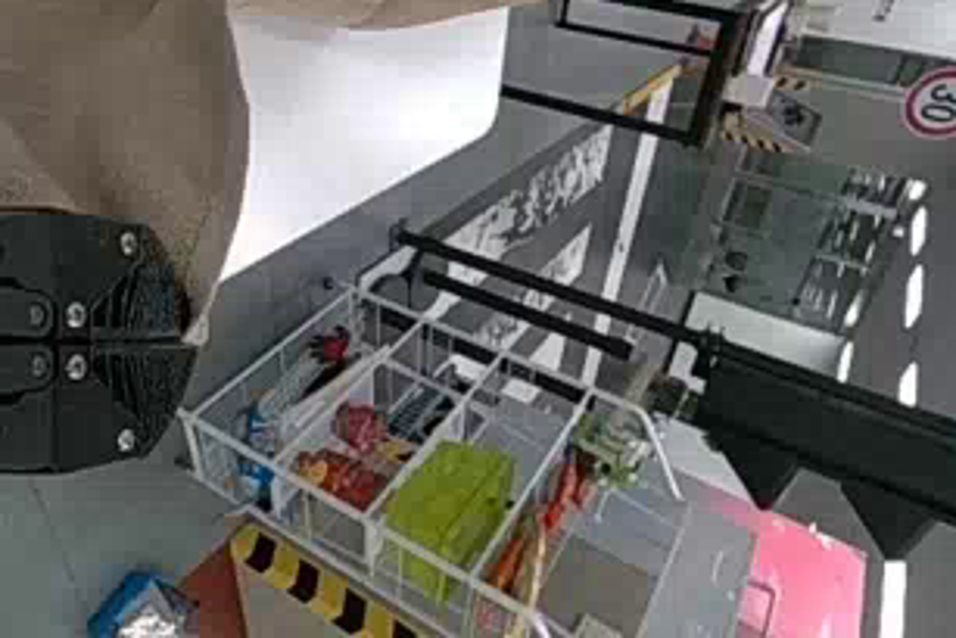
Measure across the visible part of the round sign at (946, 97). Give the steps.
Actual span ≈ 44.2 cm
Endpoints: (946, 70), (946, 135)
Span in the image = 135 − 70 = 65 px
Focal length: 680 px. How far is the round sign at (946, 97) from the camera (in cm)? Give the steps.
Distance = focal length × actual span / span in the image = 680 × 44.2 / 65 = 462.4 cm
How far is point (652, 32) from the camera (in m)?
4.38
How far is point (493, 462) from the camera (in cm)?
169.6
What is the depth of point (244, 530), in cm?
229.2
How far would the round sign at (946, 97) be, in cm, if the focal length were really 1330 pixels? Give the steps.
Distance = focal length × actual span / span in the image = 1330 × 44.2 / 65 = 904.4 cm
